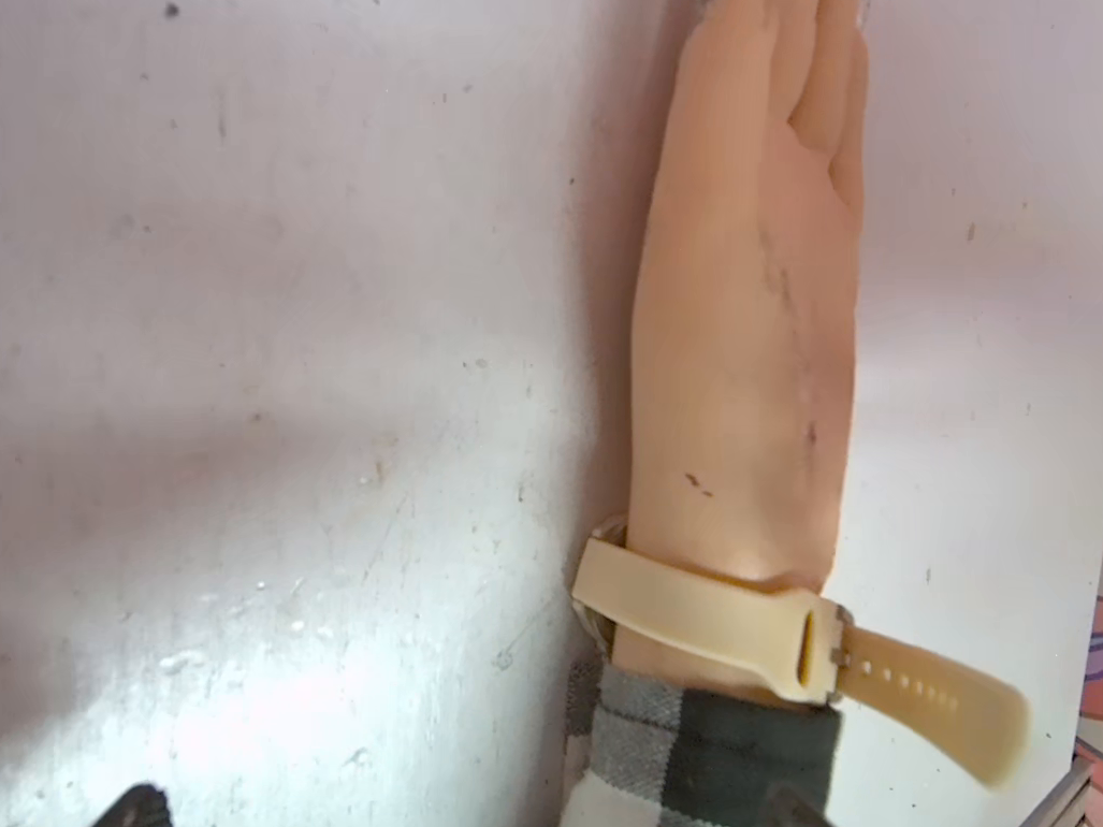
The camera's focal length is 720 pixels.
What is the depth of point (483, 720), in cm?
16.0
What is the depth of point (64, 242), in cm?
9.9
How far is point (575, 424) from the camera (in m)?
0.165
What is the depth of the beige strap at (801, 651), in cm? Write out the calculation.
Actual size ≈ 2.2 cm
Edge pixels: (781, 697), (825, 599)
Size in the image = √((825 − 781)² + (697 − 599)²) = 107 px
Depth = focal length × actual size / size in the image = 720 × 2.2 / 107 = 14.8 cm
